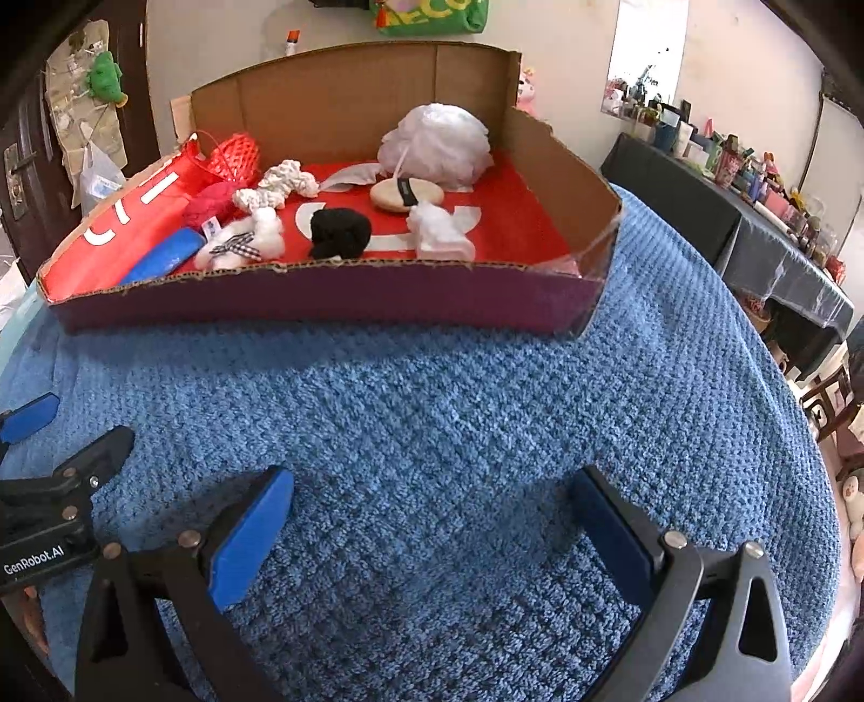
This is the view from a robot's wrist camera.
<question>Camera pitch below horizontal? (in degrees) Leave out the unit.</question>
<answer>49</answer>
